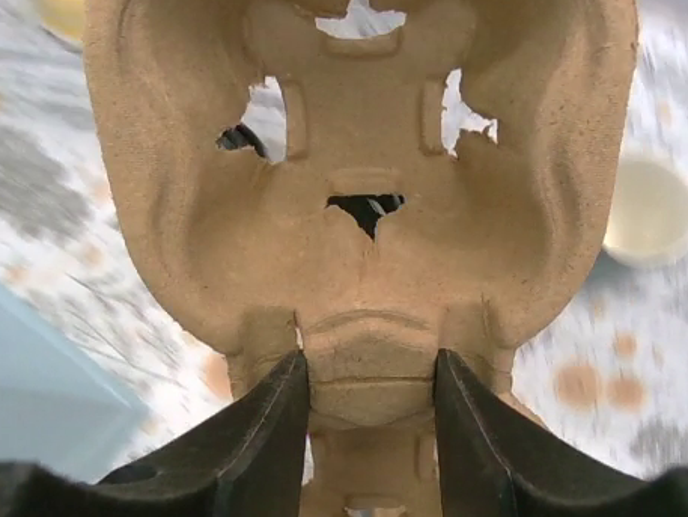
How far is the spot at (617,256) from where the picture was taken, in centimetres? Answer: That's 39.0 centimetres.
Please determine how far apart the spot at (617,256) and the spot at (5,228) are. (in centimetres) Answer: Estimated: 48.6 centimetres.
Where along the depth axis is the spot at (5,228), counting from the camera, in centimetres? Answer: Roughly 51.2 centimetres.
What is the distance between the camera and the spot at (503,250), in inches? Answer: Maybe 5.4 inches.
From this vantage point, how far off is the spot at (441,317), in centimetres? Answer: Maybe 13.9 centimetres.
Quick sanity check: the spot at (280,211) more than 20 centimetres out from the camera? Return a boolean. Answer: false
